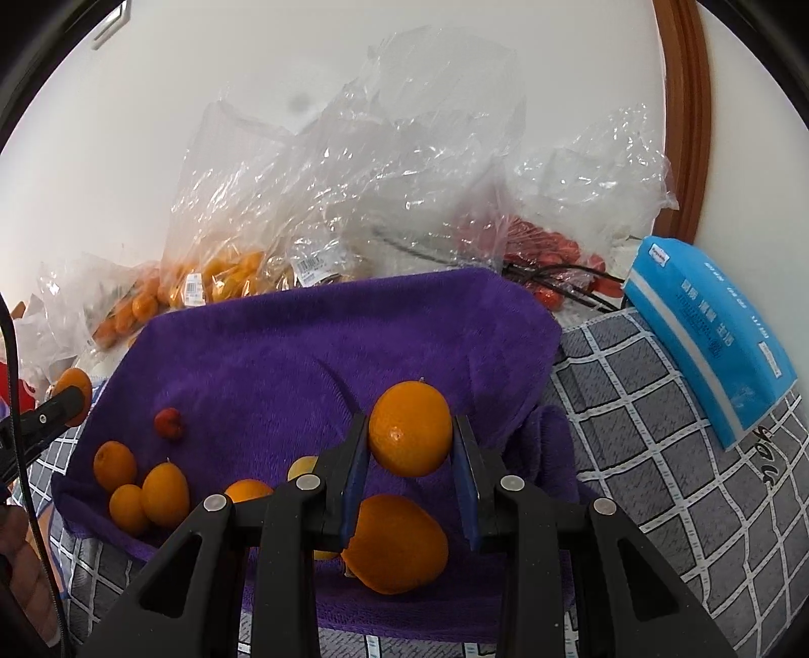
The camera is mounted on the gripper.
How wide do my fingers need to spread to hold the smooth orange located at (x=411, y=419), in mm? 29 mm.
